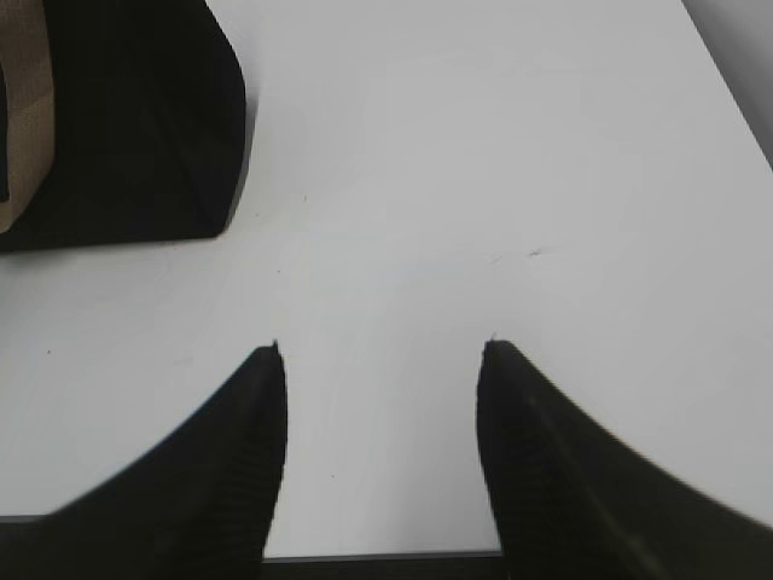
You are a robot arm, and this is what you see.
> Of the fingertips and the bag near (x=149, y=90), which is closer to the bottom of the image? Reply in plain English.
The fingertips are closer to the bottom edge than the bag near (x=149, y=90).
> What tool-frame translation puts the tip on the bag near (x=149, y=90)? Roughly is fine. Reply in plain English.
You'd move 13 centimetres left, 3 centimetres up and 25 centimetres forward.
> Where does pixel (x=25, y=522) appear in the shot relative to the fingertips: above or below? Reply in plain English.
Pixel (x=25, y=522) appears below the fingertips in the shot.
